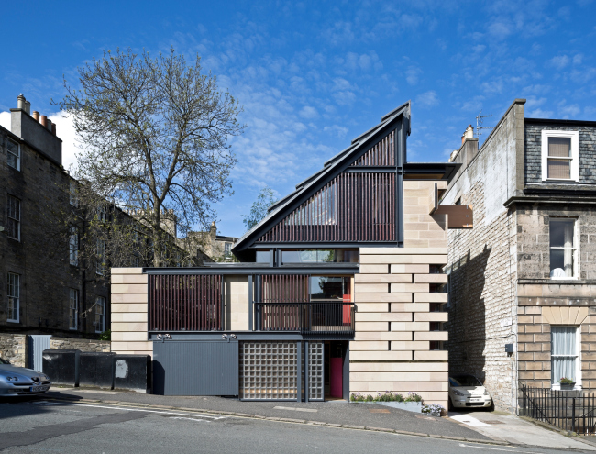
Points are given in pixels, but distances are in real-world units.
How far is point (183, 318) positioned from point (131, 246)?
6420mm

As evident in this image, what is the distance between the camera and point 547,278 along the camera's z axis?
19.2m

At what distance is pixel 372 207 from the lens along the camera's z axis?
19828 mm

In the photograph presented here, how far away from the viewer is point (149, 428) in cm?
1206

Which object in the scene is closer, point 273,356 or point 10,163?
point 273,356

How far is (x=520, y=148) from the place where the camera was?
1956 cm

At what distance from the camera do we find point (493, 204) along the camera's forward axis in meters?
21.6

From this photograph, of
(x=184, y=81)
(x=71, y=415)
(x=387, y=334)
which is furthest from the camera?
(x=184, y=81)

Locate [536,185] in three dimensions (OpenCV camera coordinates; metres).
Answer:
(8.40, -1.45, 19.61)

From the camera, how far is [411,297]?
19062 mm

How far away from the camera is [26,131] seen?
27.3 metres

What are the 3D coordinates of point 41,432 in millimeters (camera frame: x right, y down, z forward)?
(-5042, 4041, 10977)

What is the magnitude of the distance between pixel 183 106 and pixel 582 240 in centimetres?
1735

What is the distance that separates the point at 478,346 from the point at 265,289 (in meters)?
9.88

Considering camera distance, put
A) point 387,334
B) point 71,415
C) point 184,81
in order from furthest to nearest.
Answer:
point 184,81
point 387,334
point 71,415

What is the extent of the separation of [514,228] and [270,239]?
28.1 feet

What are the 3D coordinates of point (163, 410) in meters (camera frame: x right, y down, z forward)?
(-3.68, 5.03, 15.29)

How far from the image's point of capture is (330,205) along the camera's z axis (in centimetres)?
1988

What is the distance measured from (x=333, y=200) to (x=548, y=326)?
28.1 ft

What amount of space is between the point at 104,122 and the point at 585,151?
64.4ft

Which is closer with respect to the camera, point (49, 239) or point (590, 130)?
point (590, 130)

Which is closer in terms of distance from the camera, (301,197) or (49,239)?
(301,197)

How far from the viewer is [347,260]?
20156 millimetres
